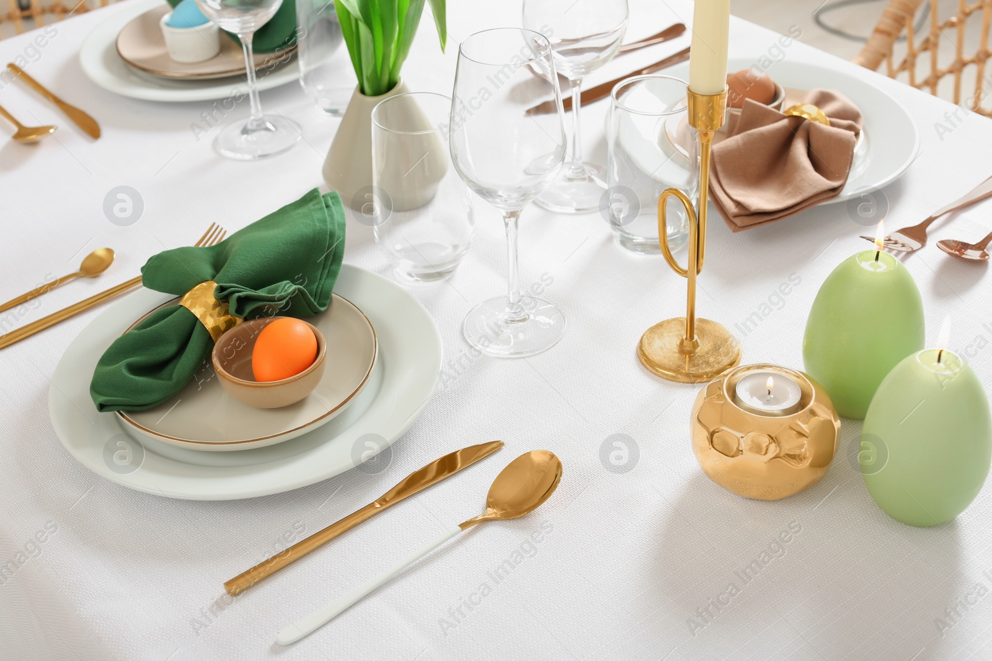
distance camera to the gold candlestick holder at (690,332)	82.6 cm
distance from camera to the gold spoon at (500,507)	73.5 cm
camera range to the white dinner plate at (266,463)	75.2 cm
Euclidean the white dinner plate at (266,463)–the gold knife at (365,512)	7.0 cm
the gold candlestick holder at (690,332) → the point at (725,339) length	2.8 cm
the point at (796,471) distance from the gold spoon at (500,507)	17.1 cm
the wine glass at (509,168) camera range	77.7 cm
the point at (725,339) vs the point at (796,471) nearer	the point at (796,471)
